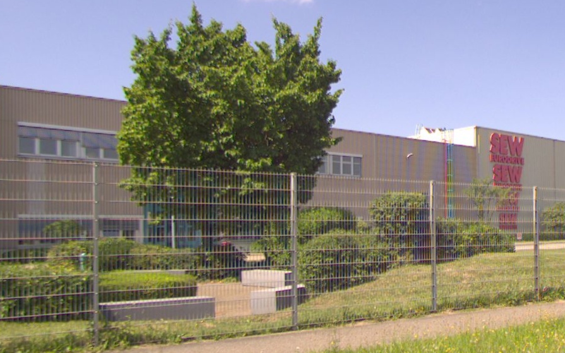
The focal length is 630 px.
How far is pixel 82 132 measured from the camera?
43720 millimetres

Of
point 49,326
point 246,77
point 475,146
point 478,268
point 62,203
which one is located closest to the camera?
point 49,326

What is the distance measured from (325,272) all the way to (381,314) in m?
3.20

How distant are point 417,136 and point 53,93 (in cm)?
4212

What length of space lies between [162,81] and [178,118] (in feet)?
3.73

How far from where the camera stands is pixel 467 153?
64407 mm

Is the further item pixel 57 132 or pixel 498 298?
pixel 57 132

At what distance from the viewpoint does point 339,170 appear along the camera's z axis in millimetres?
54942

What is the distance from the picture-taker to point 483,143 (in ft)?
216

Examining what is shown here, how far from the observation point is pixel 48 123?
42.7 meters

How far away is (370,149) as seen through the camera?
56.9m

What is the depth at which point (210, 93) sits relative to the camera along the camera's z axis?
19.0 meters

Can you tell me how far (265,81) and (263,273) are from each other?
5653 millimetres

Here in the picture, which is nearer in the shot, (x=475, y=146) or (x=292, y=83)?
(x=292, y=83)

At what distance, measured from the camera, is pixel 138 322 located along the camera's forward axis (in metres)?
9.36

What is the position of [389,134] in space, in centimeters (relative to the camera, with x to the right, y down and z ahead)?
(1005, -383, 5835)

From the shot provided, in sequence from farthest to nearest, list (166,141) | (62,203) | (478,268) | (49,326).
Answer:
(62,203) > (166,141) > (478,268) > (49,326)

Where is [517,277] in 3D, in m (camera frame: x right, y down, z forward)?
(4.47, 1.86, 11.35)

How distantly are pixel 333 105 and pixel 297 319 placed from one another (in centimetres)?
1510

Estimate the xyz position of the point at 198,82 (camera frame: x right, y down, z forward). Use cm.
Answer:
(-247, -277, 2042)

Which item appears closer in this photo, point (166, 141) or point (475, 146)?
point (166, 141)

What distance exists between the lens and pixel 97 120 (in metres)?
44.3

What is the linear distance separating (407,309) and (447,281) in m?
2.41
